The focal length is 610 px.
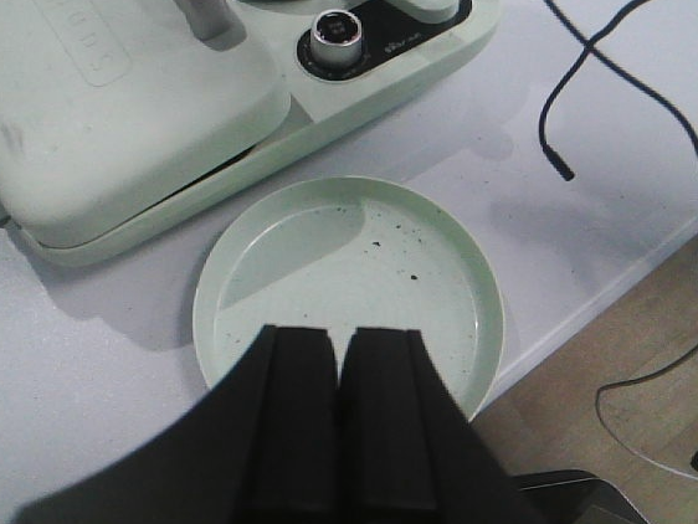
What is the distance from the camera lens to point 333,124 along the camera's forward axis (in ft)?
1.261

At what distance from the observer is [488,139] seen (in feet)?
1.463

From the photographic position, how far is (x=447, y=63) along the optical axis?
0.412 metres

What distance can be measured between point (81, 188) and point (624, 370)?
44.78 inches

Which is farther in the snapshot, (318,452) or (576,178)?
(576,178)

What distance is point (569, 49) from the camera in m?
0.485

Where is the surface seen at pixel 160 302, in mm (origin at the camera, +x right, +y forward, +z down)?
(-117, 380, 25)

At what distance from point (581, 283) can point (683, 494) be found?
3.030 feet

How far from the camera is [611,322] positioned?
1.234 metres

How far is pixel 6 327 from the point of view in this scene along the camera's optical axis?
1.207ft

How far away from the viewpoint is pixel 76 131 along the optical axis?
1.027 ft

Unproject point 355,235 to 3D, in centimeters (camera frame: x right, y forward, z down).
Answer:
(0.5, 40.1, -1.8)

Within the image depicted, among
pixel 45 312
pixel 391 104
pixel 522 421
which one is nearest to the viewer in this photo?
pixel 45 312

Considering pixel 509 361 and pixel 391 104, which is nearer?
pixel 509 361

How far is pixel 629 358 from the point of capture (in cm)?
120.6

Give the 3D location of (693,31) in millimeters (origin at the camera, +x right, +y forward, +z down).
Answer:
(282, 497, -188)

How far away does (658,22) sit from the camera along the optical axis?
0.499m

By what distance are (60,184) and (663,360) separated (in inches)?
47.24

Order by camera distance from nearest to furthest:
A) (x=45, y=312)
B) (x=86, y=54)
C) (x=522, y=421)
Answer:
(x=86, y=54) → (x=45, y=312) → (x=522, y=421)

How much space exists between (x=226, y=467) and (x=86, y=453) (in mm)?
310

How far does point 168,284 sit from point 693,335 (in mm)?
1168

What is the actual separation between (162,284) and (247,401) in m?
0.315

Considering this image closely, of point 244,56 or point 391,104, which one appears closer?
point 244,56
